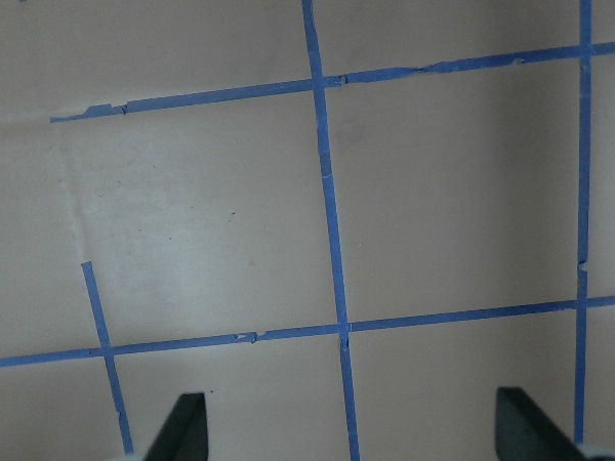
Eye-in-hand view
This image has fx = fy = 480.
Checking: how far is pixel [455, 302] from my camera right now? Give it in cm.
47.9

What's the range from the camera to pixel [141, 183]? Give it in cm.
45.5

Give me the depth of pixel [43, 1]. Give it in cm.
41.7

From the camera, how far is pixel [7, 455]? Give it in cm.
53.5

